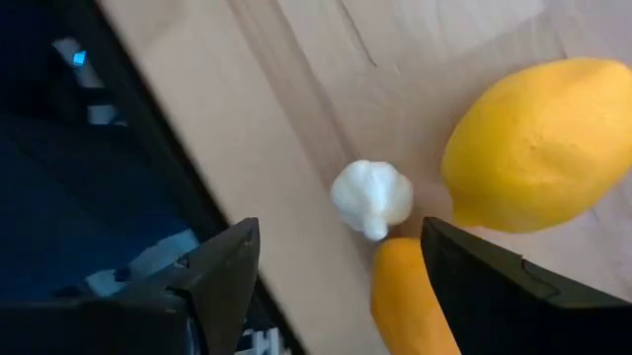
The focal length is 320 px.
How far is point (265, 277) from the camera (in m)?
0.200
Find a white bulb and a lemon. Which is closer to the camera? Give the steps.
White bulb: pixel (371, 190), depth ≈ 13.4 cm
Lemon: pixel (538, 154), depth ≈ 9.4 cm
Compare the depths: 9.4 < 13.4
Answer: lemon
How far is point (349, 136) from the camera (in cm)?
15.6
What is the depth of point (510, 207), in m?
0.103
